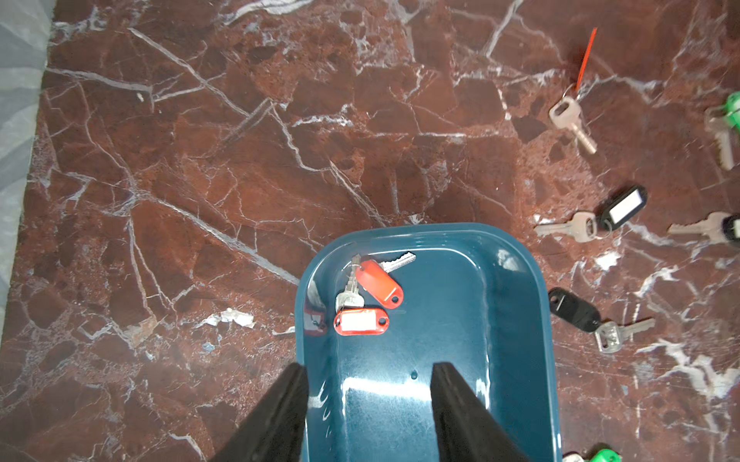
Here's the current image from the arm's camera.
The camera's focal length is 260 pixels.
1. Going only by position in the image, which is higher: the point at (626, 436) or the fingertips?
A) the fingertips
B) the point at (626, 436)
A
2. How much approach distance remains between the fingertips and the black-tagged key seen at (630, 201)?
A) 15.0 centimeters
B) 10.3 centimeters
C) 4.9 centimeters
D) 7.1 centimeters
A
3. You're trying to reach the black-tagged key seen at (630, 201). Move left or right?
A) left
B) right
B
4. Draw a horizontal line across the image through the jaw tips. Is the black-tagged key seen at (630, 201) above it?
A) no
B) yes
B
